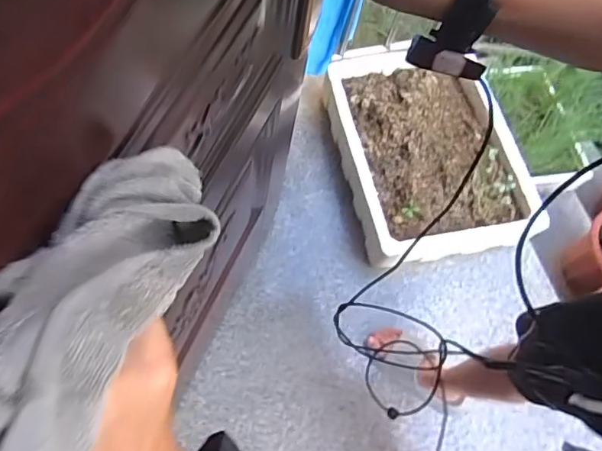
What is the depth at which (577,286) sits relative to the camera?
151.5cm

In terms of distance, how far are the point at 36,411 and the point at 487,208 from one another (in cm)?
131.7

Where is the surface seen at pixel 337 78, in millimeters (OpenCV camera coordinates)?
(107, -435, 1469)

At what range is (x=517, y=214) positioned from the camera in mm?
1377

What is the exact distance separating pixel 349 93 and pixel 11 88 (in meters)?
1.354

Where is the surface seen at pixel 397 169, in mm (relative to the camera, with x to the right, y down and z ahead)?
(255, -155, 1373)

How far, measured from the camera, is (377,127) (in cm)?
141.6

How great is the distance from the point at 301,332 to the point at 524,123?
884 mm

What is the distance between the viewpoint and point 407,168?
138.0cm

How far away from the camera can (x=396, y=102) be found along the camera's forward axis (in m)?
1.448

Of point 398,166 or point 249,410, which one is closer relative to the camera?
point 249,410

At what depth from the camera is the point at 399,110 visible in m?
1.432

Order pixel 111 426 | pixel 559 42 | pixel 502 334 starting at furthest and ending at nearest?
pixel 502 334 → pixel 559 42 → pixel 111 426

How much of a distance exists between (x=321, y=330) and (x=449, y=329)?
324 millimetres

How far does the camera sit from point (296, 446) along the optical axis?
1.236m

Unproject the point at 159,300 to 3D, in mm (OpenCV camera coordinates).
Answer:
(-67, 34, 237)

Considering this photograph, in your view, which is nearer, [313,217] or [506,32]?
[506,32]

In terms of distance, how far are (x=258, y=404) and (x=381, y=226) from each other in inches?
20.62

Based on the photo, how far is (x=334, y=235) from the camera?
1.421 meters

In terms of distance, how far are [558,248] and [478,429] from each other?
74.5 centimetres

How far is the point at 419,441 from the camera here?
1264mm

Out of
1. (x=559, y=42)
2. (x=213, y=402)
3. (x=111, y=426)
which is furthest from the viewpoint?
(x=213, y=402)

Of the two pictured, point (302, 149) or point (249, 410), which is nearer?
point (249, 410)
